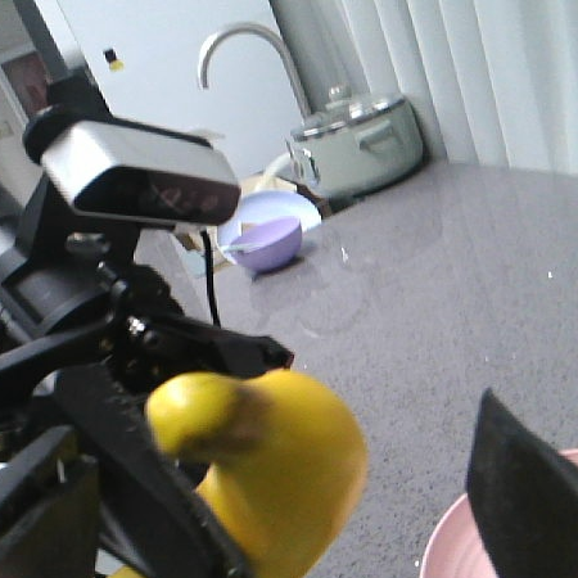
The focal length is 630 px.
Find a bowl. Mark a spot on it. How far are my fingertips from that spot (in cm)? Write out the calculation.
Where the fingertips would meet: at (281, 467), depth ≈ 11.7 cm
Bowl: at (271, 243), depth ≈ 98.5 cm
Ahead = object depth − fingertip depth = 98.5 − 11.7 = 86.8 cm
Right of the fingertips ≈ 0.6 cm
Down from the fingertips ≈ -11.0 cm
Total distance = √(ahead² + right² + down²) = √(86.8² + 0.6² + (-11.0)²) = 87.5 cm
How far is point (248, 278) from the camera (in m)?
1.018
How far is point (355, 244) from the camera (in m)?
0.980
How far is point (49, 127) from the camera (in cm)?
20.8
